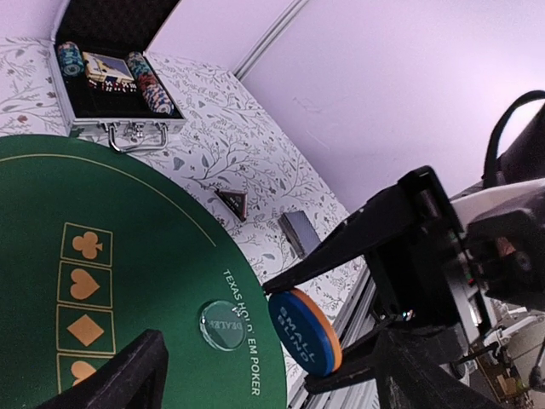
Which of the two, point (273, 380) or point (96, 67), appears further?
point (96, 67)

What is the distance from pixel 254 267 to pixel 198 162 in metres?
0.198

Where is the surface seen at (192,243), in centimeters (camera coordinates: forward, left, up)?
(36.0, 9.8, -5.4)

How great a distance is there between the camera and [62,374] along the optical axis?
16.7cm

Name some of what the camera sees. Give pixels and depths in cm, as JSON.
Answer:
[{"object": "blind disc", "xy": [304, 333], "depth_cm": 11.4}, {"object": "case", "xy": [129, 128], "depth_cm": 37.8}, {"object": "dealer button", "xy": [223, 324], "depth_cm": 30.7}]

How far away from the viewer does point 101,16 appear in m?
0.365

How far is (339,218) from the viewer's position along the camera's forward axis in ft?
2.354

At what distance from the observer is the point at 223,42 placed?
743 millimetres

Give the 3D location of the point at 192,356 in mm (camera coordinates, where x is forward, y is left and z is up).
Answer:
(262, 80, -160)

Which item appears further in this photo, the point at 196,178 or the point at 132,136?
the point at 196,178

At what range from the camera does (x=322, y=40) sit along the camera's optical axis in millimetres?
764

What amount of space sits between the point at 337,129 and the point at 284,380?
677 mm

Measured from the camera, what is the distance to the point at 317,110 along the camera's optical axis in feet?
2.701

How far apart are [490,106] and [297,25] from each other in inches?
24.04

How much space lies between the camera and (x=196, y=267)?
34.0cm

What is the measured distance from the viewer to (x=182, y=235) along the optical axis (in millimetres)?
357

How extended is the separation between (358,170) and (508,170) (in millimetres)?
677

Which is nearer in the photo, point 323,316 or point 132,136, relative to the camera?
point 323,316
